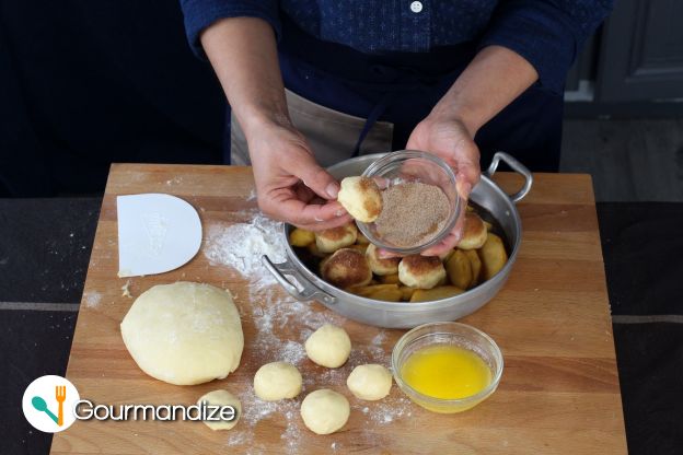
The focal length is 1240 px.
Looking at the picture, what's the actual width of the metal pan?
around 0.27 meters
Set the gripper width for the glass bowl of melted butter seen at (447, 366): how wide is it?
around 0.12 meters
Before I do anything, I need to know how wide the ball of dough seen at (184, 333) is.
around 0.14 meters
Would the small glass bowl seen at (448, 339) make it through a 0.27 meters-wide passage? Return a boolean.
true
